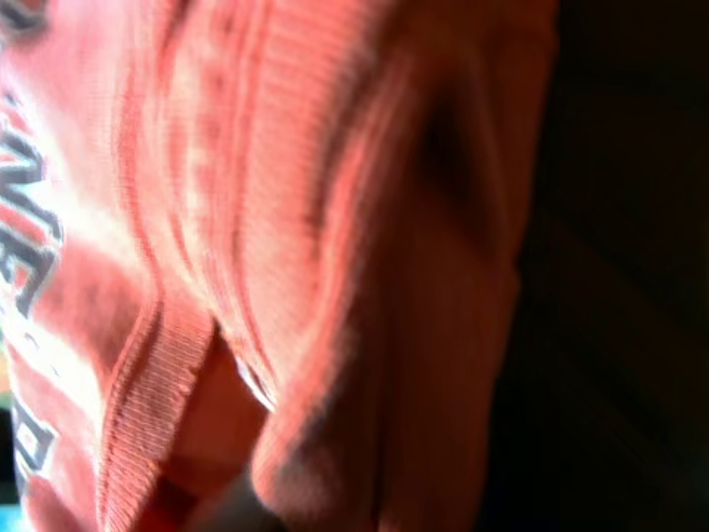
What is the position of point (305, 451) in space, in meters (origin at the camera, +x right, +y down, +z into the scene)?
(-0.007, 0.025, 0.066)

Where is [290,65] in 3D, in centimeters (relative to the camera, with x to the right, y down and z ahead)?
(-1.0, -3.0, 7.2)

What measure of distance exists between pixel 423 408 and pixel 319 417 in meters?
0.017

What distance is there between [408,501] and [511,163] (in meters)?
0.055

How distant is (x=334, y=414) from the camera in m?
0.066

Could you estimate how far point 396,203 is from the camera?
0.068 metres

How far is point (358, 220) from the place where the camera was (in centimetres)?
6.8

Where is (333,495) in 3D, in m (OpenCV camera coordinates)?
(-0.003, 0.032, 0.067)

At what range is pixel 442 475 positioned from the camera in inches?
2.60

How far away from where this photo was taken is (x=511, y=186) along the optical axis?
77mm

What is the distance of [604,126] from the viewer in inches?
2.81

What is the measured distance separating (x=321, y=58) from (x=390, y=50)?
0.035ft

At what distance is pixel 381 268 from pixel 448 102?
2.5cm

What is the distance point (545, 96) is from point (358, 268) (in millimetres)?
43

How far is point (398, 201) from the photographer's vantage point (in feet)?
0.222

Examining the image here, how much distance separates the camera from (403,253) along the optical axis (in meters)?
0.069

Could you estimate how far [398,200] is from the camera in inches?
2.67
